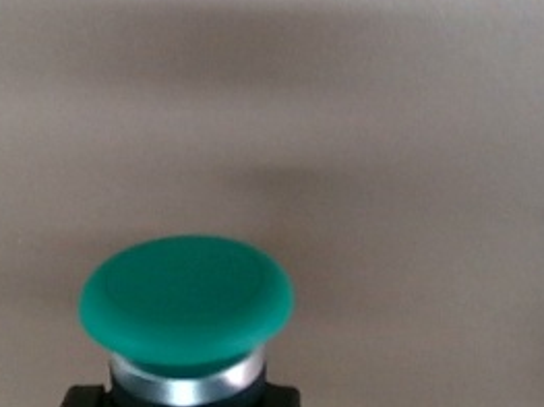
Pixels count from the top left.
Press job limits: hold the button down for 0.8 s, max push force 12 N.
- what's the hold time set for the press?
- The hold time is set to 0.8 s.
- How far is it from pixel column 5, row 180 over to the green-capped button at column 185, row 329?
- Best guess: 0.176 m.
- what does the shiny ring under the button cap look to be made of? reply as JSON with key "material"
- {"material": "metal"}
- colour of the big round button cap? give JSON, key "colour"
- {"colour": "green"}
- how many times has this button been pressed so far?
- The photo can't show how many times it's been pressed.
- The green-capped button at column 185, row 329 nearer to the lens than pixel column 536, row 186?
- yes
